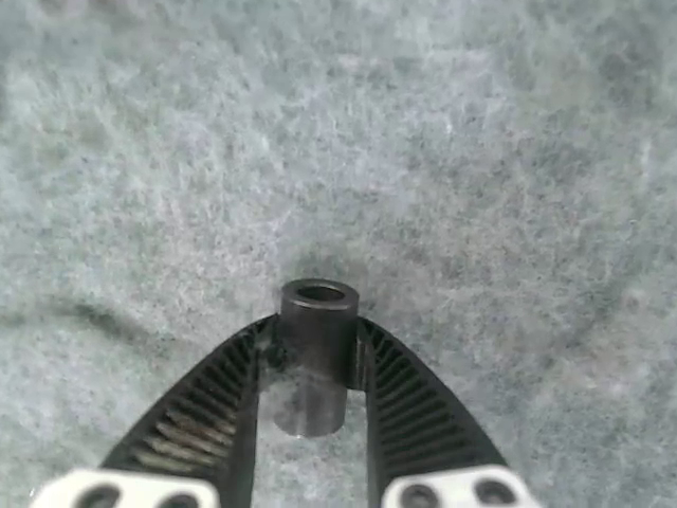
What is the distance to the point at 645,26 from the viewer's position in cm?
11.6

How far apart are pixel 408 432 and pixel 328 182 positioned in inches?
2.55

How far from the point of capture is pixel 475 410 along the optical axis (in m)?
0.138

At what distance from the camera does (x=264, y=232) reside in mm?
127

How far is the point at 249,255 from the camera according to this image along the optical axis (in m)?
0.129

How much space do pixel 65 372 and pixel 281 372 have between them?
0.221 ft

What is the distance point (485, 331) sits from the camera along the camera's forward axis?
133mm

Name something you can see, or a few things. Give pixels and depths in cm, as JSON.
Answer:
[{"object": "black sleeve", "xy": [316, 355], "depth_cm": 11.2}]

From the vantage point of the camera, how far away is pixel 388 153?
0.403ft

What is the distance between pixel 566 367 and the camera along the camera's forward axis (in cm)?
13.5

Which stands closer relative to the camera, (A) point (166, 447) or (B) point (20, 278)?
(A) point (166, 447)

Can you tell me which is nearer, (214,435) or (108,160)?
(214,435)

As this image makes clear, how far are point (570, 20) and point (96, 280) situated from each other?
0.453 ft

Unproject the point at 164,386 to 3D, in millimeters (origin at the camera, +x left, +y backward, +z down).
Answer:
(48, -137, 39)

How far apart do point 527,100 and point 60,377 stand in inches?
5.78

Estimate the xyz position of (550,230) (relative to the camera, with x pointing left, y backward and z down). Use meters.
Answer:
(-0.057, -0.127, -0.006)

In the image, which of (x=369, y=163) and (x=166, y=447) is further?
(x=369, y=163)

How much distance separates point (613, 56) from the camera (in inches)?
4.62
